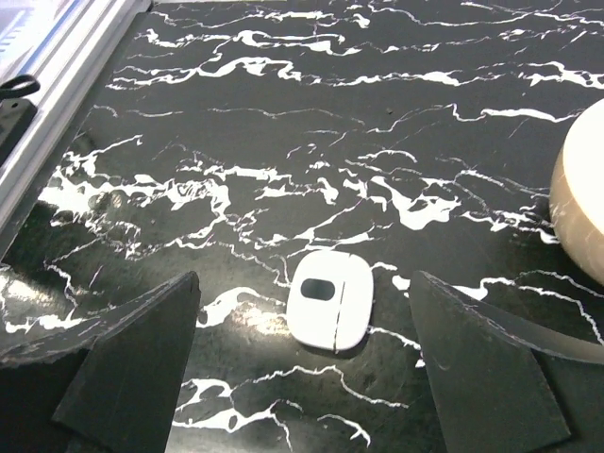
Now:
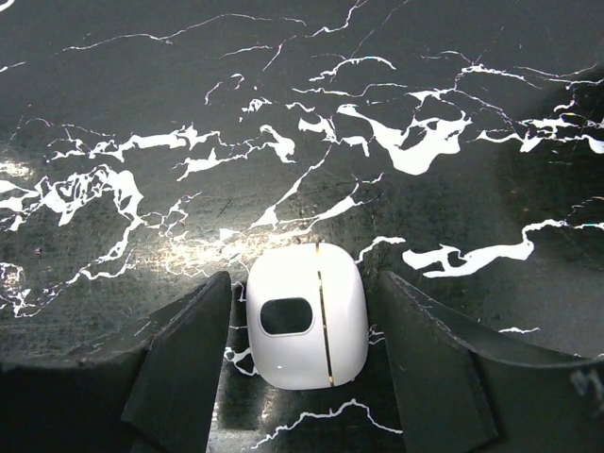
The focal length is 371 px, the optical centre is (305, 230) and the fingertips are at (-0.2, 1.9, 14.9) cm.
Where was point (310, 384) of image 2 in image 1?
[318, 340]
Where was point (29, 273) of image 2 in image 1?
[143, 233]
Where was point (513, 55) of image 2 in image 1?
[499, 169]
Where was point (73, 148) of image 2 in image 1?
[195, 166]
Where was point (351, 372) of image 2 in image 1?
[349, 342]
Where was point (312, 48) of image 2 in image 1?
[365, 139]
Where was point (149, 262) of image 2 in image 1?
[221, 244]
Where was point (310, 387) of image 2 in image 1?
[315, 343]
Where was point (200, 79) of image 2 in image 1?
[288, 142]
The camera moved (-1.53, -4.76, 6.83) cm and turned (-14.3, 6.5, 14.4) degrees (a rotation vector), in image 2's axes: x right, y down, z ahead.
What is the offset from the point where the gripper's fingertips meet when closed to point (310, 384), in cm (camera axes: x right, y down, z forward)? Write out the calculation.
Same point in image 1: (318, 340)
Lens distortion: small
Corrected for the turn = (318, 340) rotated by (14.3, -6.5, -14.4) degrees = (291, 244)
Disparity in y = 244 - 384 = -140 px
Pixels from centre = 244 - 230 = 14 px
Depth = (focal length × move down - pixels from centre × move ahead) / disparity = (371 × (-4.76) - 14 × 6.83) / (-140) = (-1765.96 - 95.62) / (-140) = -1861.58 / (-140) = 13.3 cm
Right of the camera = (x - centre x) × depth / focal length = (310 - 305) × 13.3 / 371 = 0.2 cm
Down from the camera = (y - centre y) × depth / focal length = (384 - 230) × 13.3 / 371 = 5.5 cm
From the fingertips = (right, down, depth) - fingertips = (0.2, 5.5, 13.3) - (-0.2, 1.9, 14.9) = (0.4, 3.6, -1.6) cm
Would the fingertips close on that exact spot? maybe
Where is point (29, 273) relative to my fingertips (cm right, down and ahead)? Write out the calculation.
Same point in image 1: (143, 233)
Lens distortion: small
Corrected for the turn = (143, 233) rotated by (14.3, -6.5, -14.4) degrees = (82, 187)
Disparity in y = 187 - 273 = -86 px
Pixels from centre = 187 - 230 = -43 px
Depth = (focal length × move down - pixels from centre × move ahead) / disparity = (371 × (-4.76) - (-43) × 6.83) / (-86) = (-1765.96 - (-293.69)) / (-86) = -1472.27 / (-86) = 17.1 cm
Right of the camera ≈ -12.9 cm
Down from the camera ≈ 2.0 cm
From the fingertips = (right, down, depth) - fingertips = (-12.9, 2.0, 17.1) - (-0.2, 1.9, 14.9) = (-12.7, 0.1, 2.2) cm
Would the fingertips close on that exact spot? no
